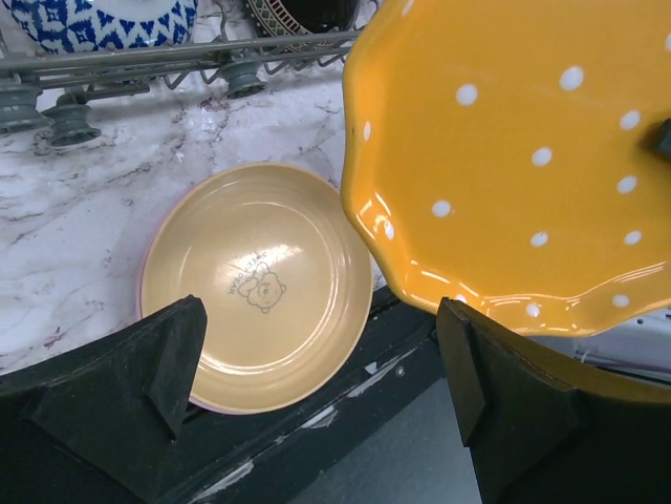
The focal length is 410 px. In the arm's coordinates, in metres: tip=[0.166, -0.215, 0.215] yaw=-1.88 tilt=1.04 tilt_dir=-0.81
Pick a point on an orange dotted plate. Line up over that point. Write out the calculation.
Orange dotted plate: pixel (506, 186)
Going straight down, the gripper lands at: (168, 281)
Error right in the picture ≈ 0.079 m
Error up in the picture ≈ 0.048 m
Picture right, in the arm's axes = (cos(yaw), sin(yaw)) = (cos(-1.88), sin(-1.88)) = (-0.304, -0.953)
Picture up, in the arm's axes = (-sin(yaw), cos(yaw)) = (0.953, -0.304)
Move = error right × picture right + error up × picture up = 0.079 × (-0.304, -0.953) + 0.048 × (0.953, -0.304) = (0.022, -0.090) m
Goal = tip + move = (0.166, -0.215) + (0.022, -0.090) = (0.188, -0.305) m
Distance to move = √(0.022² + (-0.090)²) = 0.093 m
Lined up before the move (within 0.02 m)? 0.093 ≥ 0.02, so no
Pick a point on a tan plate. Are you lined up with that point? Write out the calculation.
Tan plate: pixel (259, 242)
Going straight down, the gripper lands at: (168, 281)
Error right in the picture ≈ 0.074 m
Error up in the picture ≈ 0.029 m
Picture right, in the arm's axes = (cos(yaw), sin(yaw)) = (cos(-1.88), sin(-1.88)) = (-0.304, -0.953)
Picture up, in the arm's axes = (-sin(yaw), cos(yaw)) = (0.953, -0.304)
Move = error right × picture right + error up × picture up = 0.074 × (-0.304, -0.953) + 0.029 × (0.953, -0.304) = (0.005, -0.079) m
Goal = tip + move = (0.166, -0.215) + (0.005, -0.079) = (0.171, -0.294) m
Distance to move = √(0.005² + (-0.079)²) = 0.079 m
Lined up (within 0.02 m)? 0.079 ≥ 0.02, so no
